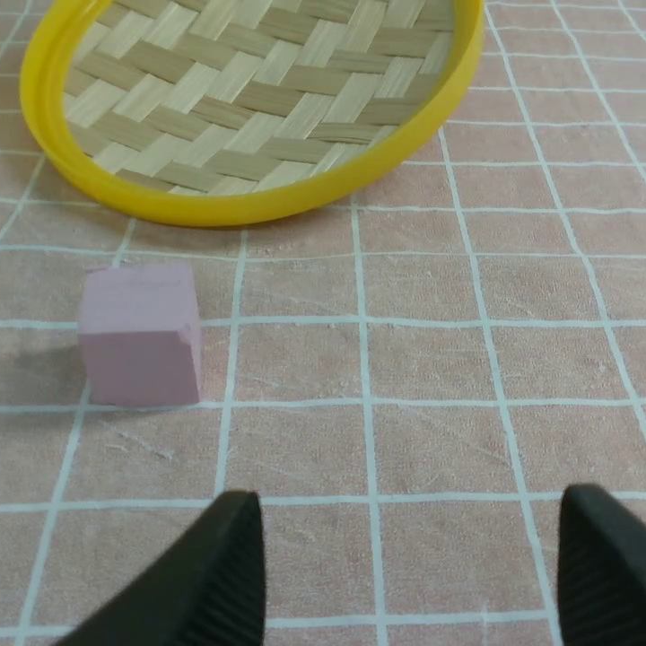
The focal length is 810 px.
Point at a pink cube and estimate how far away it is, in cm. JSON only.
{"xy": [138, 330], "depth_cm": 25.3}
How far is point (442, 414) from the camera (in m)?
0.28
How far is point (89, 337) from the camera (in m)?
0.25
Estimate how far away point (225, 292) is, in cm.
31.8
